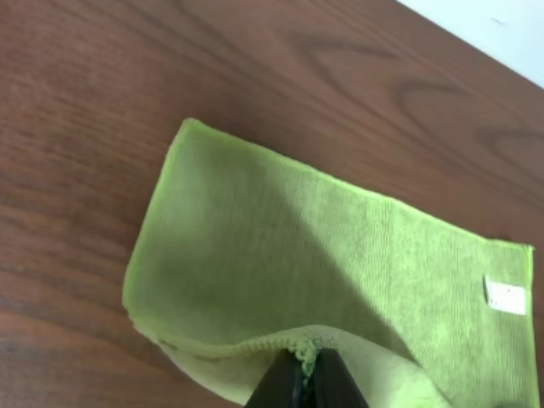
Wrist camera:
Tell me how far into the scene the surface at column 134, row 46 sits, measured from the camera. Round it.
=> Seen from the camera, the surface at column 134, row 46 lies at a depth of 11 inches.
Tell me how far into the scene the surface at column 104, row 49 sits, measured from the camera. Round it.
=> Seen from the camera, the surface at column 104, row 49 lies at a depth of 11 inches.
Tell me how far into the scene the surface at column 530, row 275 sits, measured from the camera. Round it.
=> Seen from the camera, the surface at column 530, row 275 lies at a depth of 15 inches.
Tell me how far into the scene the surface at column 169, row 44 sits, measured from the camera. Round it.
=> Seen from the camera, the surface at column 169, row 44 lies at a depth of 12 inches.
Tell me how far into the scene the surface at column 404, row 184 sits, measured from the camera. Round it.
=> Seen from the camera, the surface at column 404, row 184 lies at a depth of 14 inches.
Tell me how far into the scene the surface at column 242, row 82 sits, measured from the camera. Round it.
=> Seen from the camera, the surface at column 242, row 82 lies at a depth of 12 inches.
